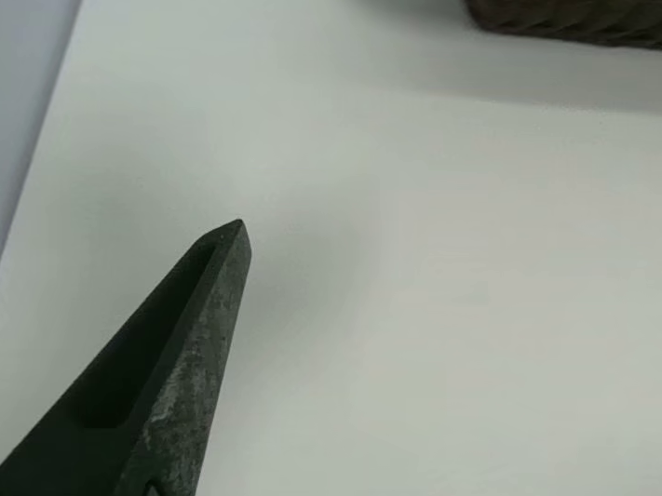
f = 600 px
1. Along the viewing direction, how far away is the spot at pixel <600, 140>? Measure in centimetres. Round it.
35 centimetres
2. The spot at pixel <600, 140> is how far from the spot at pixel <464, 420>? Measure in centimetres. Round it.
19 centimetres
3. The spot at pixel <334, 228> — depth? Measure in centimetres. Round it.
36 centimetres
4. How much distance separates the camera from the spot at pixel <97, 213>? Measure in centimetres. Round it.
39 centimetres
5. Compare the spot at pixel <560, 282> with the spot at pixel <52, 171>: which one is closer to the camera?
The spot at pixel <560, 282>
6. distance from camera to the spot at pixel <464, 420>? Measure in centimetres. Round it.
31 centimetres
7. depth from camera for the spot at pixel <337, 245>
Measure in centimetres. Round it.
36 centimetres
